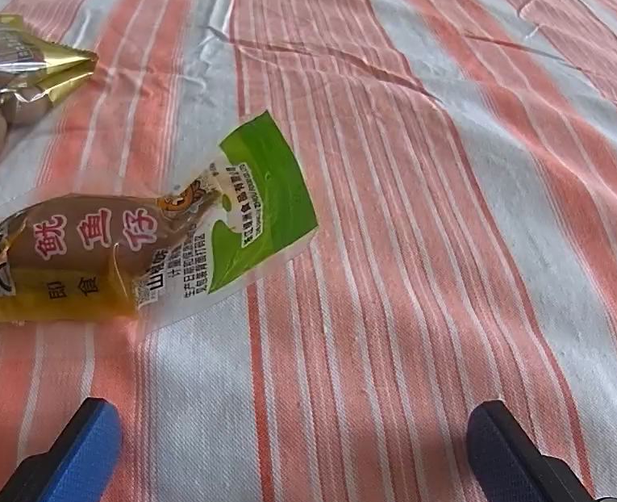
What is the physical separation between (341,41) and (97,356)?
7.21 inches

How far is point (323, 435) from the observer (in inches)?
4.25

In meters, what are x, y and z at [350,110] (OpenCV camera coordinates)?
(0.016, -0.054, 0.188)

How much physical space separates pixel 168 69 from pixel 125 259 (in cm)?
12.3

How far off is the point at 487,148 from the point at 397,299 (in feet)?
0.264

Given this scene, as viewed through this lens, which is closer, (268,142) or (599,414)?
(599,414)

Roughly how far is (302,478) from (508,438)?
4.5cm

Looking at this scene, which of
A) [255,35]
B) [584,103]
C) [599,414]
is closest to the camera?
[599,414]

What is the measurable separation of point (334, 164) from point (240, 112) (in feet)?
0.153

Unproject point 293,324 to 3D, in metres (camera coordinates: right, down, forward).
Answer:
(-0.004, 0.019, 0.127)

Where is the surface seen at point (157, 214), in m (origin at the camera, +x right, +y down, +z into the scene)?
(-0.041, -0.010, 0.130)

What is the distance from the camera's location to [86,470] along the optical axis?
85 millimetres

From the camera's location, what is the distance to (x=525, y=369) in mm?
118

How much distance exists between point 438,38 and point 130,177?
171 mm

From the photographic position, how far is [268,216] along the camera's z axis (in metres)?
0.124

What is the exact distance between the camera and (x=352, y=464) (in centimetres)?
10.4

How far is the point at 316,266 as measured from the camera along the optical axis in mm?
139

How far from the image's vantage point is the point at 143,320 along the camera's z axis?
0.126 metres

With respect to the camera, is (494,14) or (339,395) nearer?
(339,395)

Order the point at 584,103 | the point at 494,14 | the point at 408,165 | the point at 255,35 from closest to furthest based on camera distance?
the point at 408,165 → the point at 584,103 → the point at 255,35 → the point at 494,14

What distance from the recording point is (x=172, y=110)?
0.188m

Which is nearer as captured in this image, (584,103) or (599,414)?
(599,414)

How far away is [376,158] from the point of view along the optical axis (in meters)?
0.170
